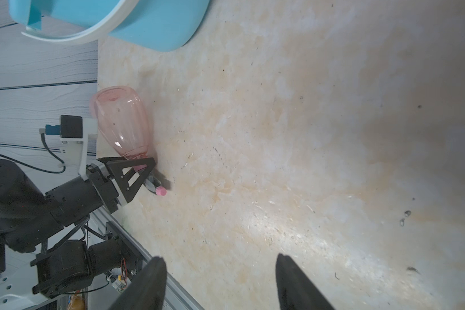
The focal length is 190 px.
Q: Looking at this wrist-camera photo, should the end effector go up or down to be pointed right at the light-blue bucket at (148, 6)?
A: Up.
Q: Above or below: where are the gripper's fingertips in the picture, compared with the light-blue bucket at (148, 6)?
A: Below.
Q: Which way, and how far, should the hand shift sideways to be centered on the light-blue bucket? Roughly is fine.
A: Left 8 centimeters.
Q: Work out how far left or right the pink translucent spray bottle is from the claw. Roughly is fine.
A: Left 16 centimeters.
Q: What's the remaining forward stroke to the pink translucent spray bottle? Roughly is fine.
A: 23 centimeters.
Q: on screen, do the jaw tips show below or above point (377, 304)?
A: Above.
